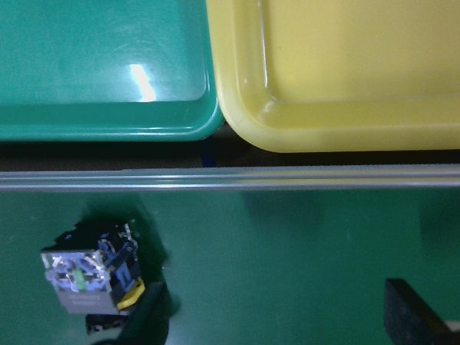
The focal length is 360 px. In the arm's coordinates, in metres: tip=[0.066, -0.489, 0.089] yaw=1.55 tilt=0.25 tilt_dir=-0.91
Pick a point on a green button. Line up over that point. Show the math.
Green button: at (80, 279)
Spot straight below the gripper: (279, 262)
Error right in the picture: about -0.113 m
Error up in the picture: about -0.018 m
Picture right, in the arm's axes = (cos(yaw), sin(yaw)) = (cos(1.55), sin(1.55)) = (0.021, 1.000)
Picture up, in the arm's axes = (-sin(yaw), cos(yaw)) = (-1.000, 0.021)
Move = error right * picture right + error up * picture up = -0.113 * (0.021, 1.000) + (-0.018) * (-1.000, 0.021) = (0.016, -0.113) m
Goal = tip + move = (0.066, -0.489) + (0.016, -0.113) = (0.082, -0.602) m
Distance to move = sqrt(0.016^2 + (-0.113)^2) = 0.114 m
Lined up to begin with (within 0.02 m)? 0.114 >= 0.02, so no
